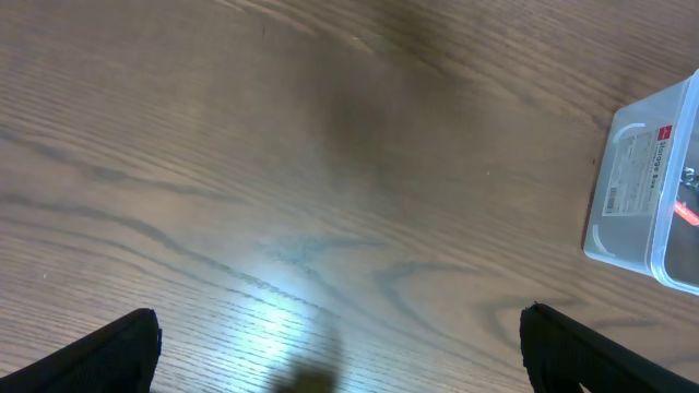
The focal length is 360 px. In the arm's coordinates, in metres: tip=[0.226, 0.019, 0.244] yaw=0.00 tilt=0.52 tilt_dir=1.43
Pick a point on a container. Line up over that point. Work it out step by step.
Container: pixel (641, 238)
Going straight down, the gripper lands at: (329, 247)
Error right in the image ~ 0.252 m
Error up in the image ~ 0.013 m
Image right, in the arm's axes = (cos(yaw), sin(yaw)) = (cos(0.00), sin(0.00)) = (1.000, 0.000)
Image up, in the arm's axes = (-sin(yaw), cos(yaw)) = (0.000, 1.000)
Move = error right * image right + error up * image up = 0.252 * (1.000, 0.000) + 0.013 * (0.000, 1.000) = (0.252, 0.013) m
New position = tip + move = (0.226, 0.019) + (0.252, 0.013) = (0.478, 0.032) m
Distance to move = sqrt(0.252**2 + 0.013**2) = 0.252 m
Lined up before moving (within 0.02 m)? 0.252 >= 0.02, so no
